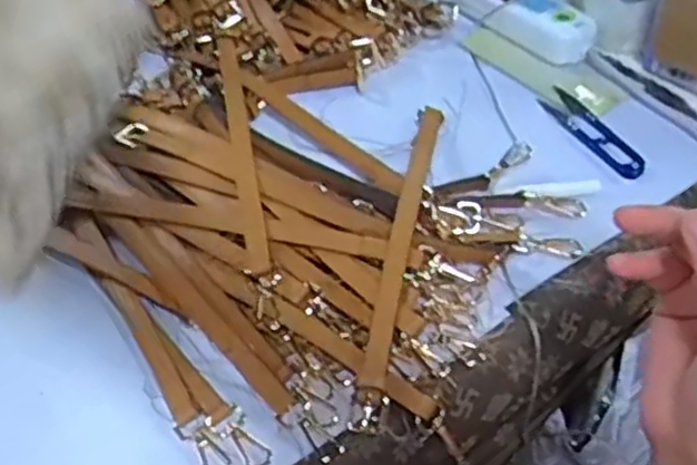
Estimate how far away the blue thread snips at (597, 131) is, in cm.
64.2
